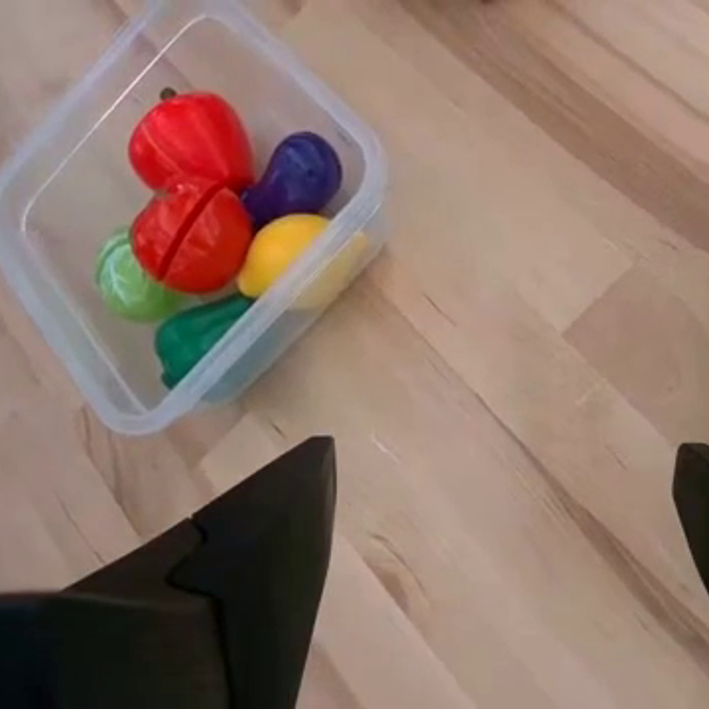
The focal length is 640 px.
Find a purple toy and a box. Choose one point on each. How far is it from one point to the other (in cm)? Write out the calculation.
Purple toy: pixel (294, 176), depth ≈ 30.5 cm
Box: pixel (40, 323), depth ≈ 28.9 cm
Gap across the image ≈ 13.3 cm
Depth gap = 30.5 - 28.9 = 1.6 cm
Total distance = √(gap across the image² + depth gap²) = √(13.3² + 1.6²) = 13.4 cm
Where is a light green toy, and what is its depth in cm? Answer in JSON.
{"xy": [127, 280], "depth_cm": 30.9}
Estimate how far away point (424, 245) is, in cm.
31.9
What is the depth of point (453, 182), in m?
0.32
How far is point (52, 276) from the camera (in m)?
0.32
